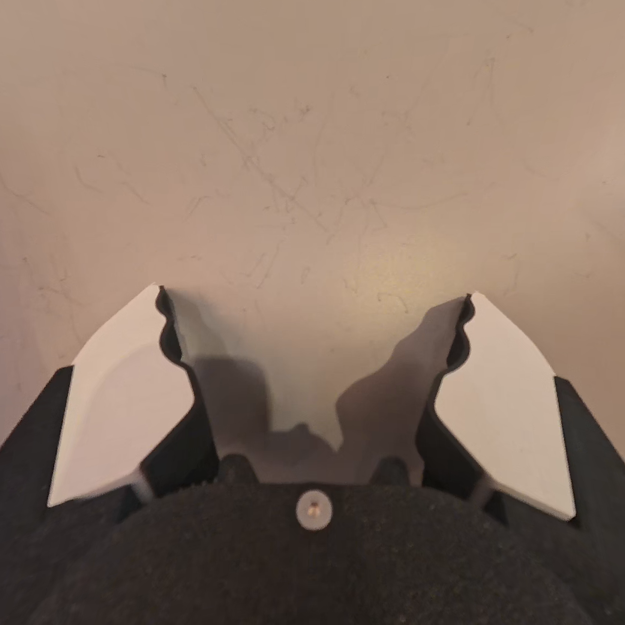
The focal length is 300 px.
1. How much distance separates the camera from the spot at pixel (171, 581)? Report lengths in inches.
The camera is 1.7 inches from the spot at pixel (171, 581).
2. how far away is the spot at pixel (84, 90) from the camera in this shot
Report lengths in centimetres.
Close to 14.3 centimetres.
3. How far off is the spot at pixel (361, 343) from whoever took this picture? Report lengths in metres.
0.134 metres from the camera.
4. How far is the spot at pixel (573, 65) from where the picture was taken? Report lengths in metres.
About 0.143 metres from the camera.
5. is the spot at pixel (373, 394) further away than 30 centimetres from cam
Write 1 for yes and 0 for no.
0
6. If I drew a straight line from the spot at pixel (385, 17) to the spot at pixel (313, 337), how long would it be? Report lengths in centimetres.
Around 16.4 centimetres, point to point.
